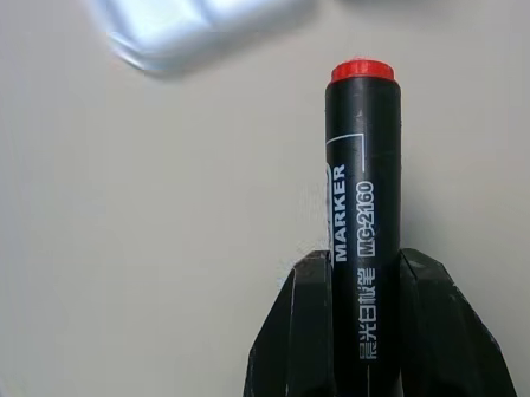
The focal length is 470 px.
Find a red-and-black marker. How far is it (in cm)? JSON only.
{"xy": [363, 122], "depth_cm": 10.9}
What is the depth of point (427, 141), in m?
0.206
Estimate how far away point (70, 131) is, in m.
0.192
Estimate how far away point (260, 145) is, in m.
0.199
